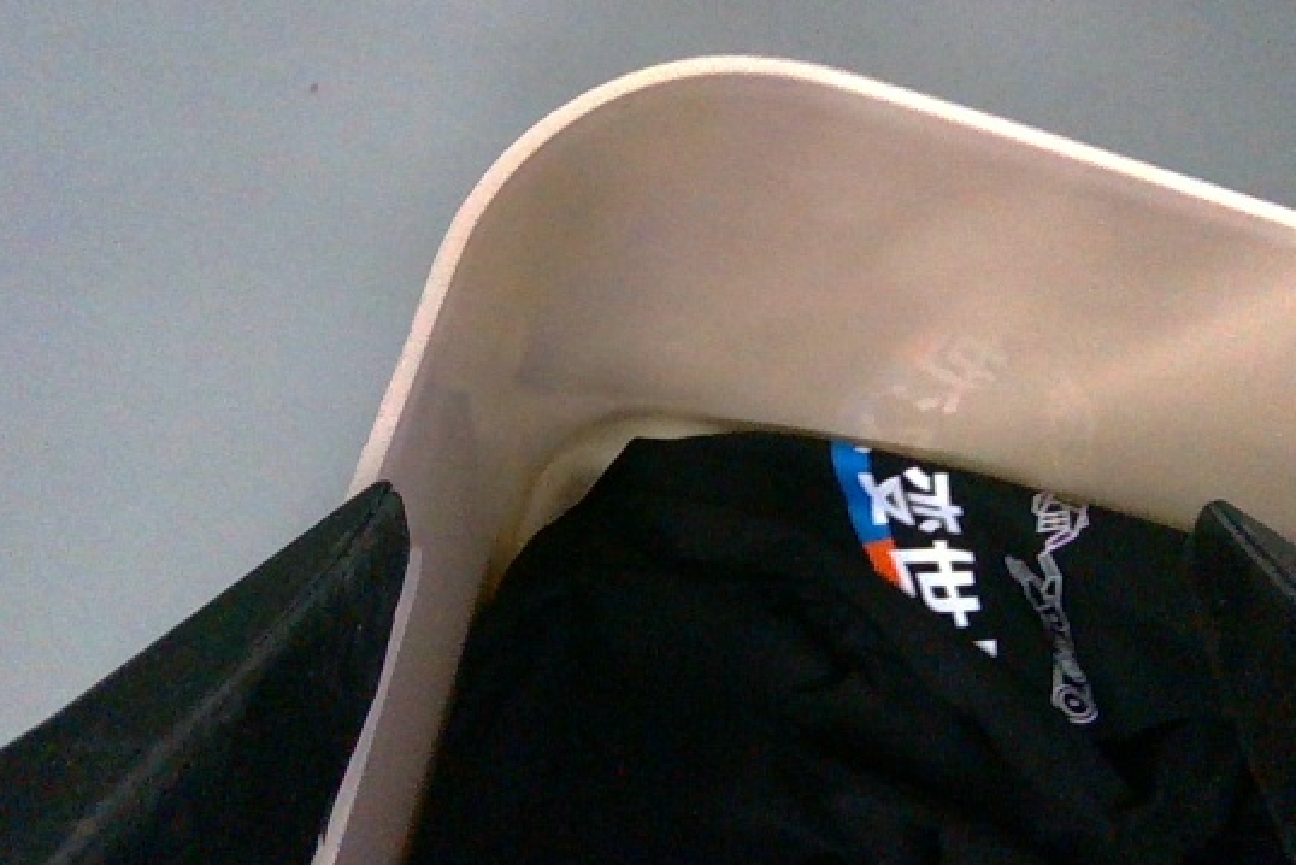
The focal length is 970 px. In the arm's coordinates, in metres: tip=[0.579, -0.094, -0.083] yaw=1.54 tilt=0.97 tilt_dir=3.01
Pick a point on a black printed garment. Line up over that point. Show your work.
Black printed garment: pixel (704, 716)
Going straight down, the gripper lands at: (615, 696)
Offset right in the picture: about 0.027 m
Offset up in the picture: about -0.005 m
Picture right, in the arm's axes = (cos(yaw), sin(yaw)) = (cos(1.54), sin(1.54)) = (0.031, 1.000)
Picture up, in the arm's axes = (-sin(yaw), cos(yaw)) = (-1.000, 0.031)
Move = offset right * picture right + offset up * picture up = 0.027 * (0.031, 1.000) + (-0.005) * (-1.000, 0.031) = (0.006, 0.027) m
Goal = tip + move = (0.579, -0.094) + (0.006, 0.027) = (0.585, -0.067) m
Distance to move = sqrt(0.006^2 + 0.027^2) = 0.028 m
Lined up already (within 0.02 m)? 0.028 >= 0.02, so no
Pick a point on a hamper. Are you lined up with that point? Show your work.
Hamper: pixel (899, 259)
Going straight down, the gripper lands at: (615, 696)
Offset right in the picture: about 0.043 m
Offset up in the picture: about 0.076 m
Picture right, in the arm's axes = (cos(yaw), sin(yaw)) = (cos(1.54), sin(1.54)) = (0.031, 1.000)
Picture up, in the arm's axes = (-sin(yaw), cos(yaw)) = (-1.000, 0.031)
Move = offset right * picture right + offset up * picture up = 0.043 * (0.031, 1.000) + 0.076 * (-1.000, 0.031) = (-0.075, 0.045) m
Goal = tip + move = (0.579, -0.094) + (-0.075, 0.045) = (0.504, -0.049) m
Distance to move = sqrt((-0.075)^2 + 0.045^2) = 0.087 m
Lined up (within 0.02 m)? 0.087 >= 0.02, so no
